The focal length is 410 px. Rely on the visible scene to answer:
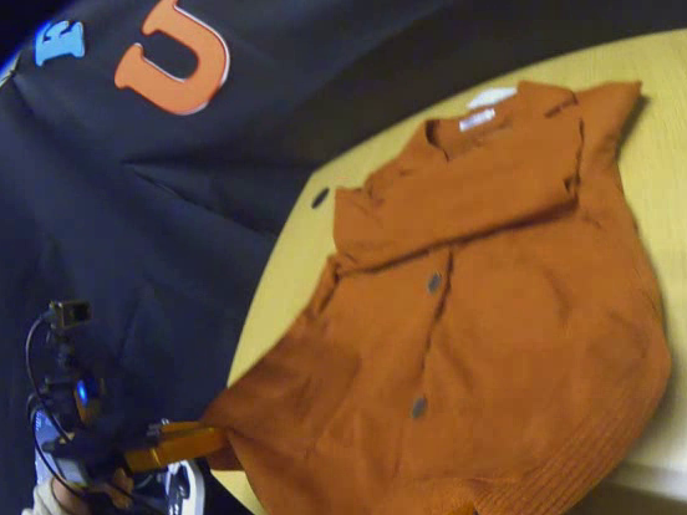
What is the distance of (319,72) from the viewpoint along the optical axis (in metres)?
0.554

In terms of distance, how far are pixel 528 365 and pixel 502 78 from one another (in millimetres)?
443

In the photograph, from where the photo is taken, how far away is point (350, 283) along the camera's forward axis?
0.422 metres

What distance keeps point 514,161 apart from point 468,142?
103 millimetres

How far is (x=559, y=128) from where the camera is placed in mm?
289

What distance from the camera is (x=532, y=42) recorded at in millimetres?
392

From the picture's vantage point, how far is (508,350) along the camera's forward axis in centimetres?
21.5

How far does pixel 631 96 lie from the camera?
232 mm

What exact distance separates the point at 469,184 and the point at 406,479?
275mm

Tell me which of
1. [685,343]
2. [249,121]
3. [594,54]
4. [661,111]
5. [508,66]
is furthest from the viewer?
[249,121]

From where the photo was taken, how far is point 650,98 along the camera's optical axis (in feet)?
0.795

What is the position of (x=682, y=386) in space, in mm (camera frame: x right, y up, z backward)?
(153, -63, -125)

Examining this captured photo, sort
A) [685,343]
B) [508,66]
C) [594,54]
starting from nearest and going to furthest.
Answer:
1. [685,343]
2. [594,54]
3. [508,66]

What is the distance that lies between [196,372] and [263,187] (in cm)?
74.0

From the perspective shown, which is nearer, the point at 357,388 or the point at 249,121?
the point at 357,388

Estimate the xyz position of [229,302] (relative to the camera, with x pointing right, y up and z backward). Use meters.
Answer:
(-0.336, -0.129, -1.127)

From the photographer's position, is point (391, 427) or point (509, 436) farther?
point (391, 427)

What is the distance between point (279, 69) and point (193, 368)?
1000mm

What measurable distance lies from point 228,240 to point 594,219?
2.671 ft

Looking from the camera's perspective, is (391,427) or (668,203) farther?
(391,427)

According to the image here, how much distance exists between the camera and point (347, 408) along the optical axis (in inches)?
12.22

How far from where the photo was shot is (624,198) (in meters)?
0.211

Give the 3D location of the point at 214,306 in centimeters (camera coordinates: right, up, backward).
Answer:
(-39.1, -14.0, -114.7)
